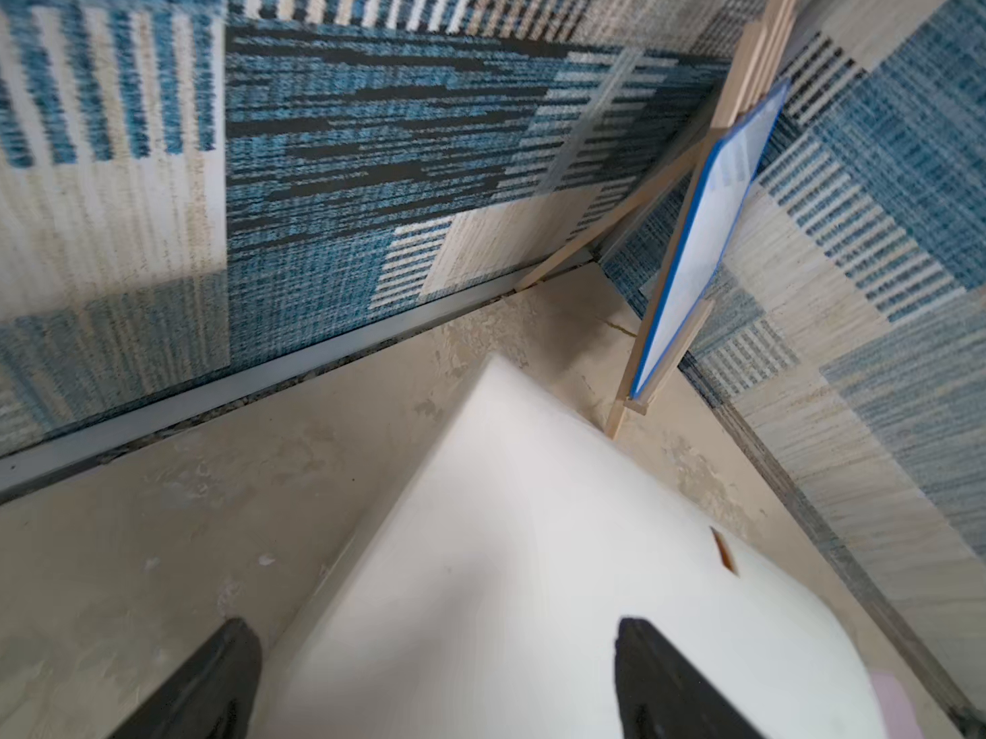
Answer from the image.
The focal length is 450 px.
left or right to line up w/ the white shell at pixel (516,552)? -> Right.
What's the approach-axis offset to the white shell at pixel (516,552) from the fingertips? -> 26 millimeters.
